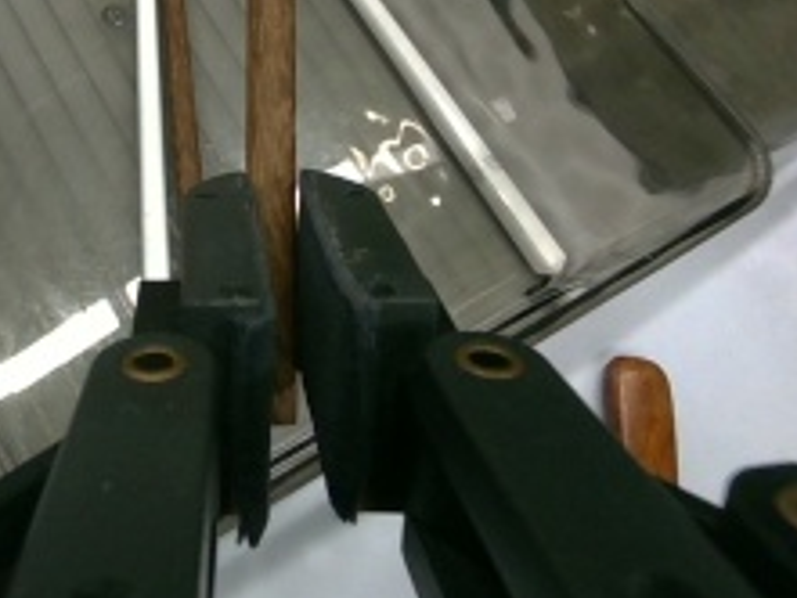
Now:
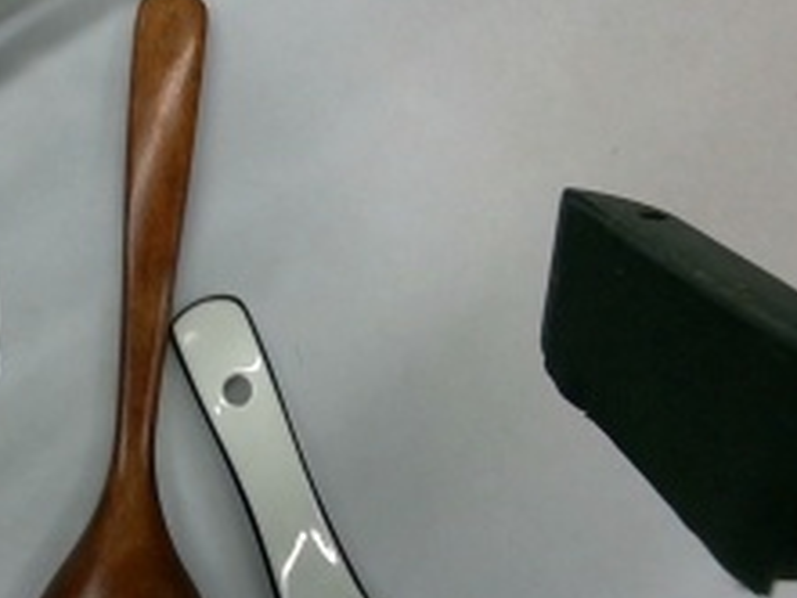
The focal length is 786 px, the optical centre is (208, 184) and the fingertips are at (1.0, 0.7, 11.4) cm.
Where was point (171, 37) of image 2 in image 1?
[648, 400]
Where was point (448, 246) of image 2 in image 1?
out of view
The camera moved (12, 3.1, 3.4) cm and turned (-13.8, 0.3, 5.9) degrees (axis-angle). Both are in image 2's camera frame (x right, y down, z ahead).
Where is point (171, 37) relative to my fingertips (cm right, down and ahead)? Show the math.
Match in image 1: (648, 400)
Lens distortion: small
Without the rotation = (648, 400) rotated by (13.8, -0.3, -5.9) degrees = (640, 161)
Parallax in x = 640 − 171 = 469 px
Pixels from centre = 640 − 208 = 432 px
Depth = (focal length × move right − pixels from centre × move ahead) / parallax = (786 × 12 − 432 × 3.4) / 469 = (9432 − 1468.8) / 469 = 7963.2 / 469 = 17.0 cm
Right of the camera = (x − centre x) × depth / focal length = (171 − 208) × 17.0 / 786 = -0.8 cm
Down from the camera = (y − centre y) × depth / focal length = (37 − 184) × 17.0 / 786 = -3.2 cm
Offset = (right, down, depth) − fingertips = (-0.8, -3.2, 17.0) − (1.0, 0.7, 11.4) = (-1.8, -3.9, 5.6) cm
Between the fingers? no
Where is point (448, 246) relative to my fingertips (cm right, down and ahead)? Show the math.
Match in image 1: out of view, so can't triangulate
Depth by eye ≈ 17.9 cm
Right of the camera = (x − centre x) × depth / focal length = (448 − 208) × 17.9 / 786 = 5.5 cm
Down from the camera = (y − centre y) × depth / focal length = (246 − 184) × 17.9 / 786 = 1.4 cm
Offset = (right, down, depth) − fingertips = (5.5, 1.4, 17.9) − (1.0, 0.7, 11.4) = (4.5, 0.7, 6.5) cm
Between the fingers? no
